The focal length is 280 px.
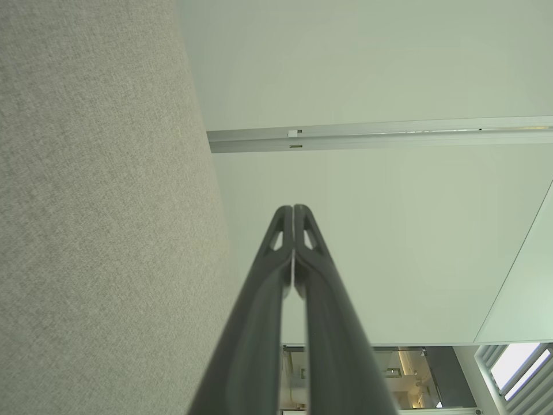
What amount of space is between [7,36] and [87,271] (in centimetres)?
14.0

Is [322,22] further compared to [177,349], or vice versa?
[322,22]

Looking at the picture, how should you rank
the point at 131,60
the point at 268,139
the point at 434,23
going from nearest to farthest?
the point at 131,60, the point at 434,23, the point at 268,139

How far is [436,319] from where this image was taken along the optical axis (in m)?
1.067

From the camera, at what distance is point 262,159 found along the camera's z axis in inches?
31.51

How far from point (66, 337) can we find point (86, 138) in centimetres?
12.7

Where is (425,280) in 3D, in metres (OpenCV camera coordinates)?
(0.528, 0.257, 0.971)

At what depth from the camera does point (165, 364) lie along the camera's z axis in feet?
0.909

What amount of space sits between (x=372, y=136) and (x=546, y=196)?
54.1cm

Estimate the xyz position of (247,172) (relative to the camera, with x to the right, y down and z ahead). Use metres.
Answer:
(-0.086, -0.105, 0.829)

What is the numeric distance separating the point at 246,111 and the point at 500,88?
24.14 inches

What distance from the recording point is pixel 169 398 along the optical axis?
0.936ft

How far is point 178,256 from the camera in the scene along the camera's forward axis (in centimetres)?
30.5

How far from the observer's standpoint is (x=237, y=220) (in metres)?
0.928

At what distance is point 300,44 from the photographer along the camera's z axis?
61.3 centimetres

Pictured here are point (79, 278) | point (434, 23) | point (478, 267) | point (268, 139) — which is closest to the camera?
point (79, 278)

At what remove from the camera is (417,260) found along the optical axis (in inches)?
36.38

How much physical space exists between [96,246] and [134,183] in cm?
6.1

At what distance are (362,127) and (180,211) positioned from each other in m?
0.551

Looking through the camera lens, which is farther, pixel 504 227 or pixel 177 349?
pixel 504 227

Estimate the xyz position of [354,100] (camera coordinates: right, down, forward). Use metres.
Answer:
(0.192, -0.264, 0.670)

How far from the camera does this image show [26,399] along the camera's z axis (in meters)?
0.148
